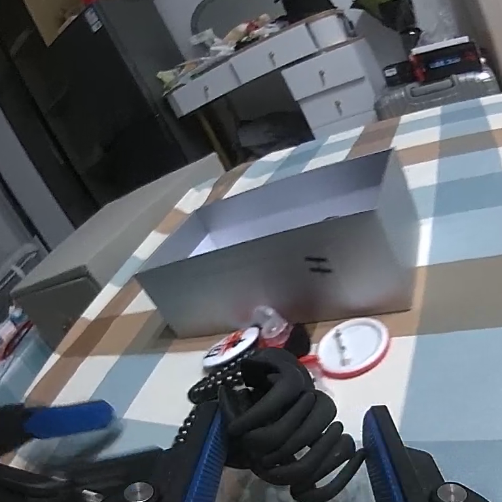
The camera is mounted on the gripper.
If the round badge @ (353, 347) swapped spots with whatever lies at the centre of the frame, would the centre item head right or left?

right

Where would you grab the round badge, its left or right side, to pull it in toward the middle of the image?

left

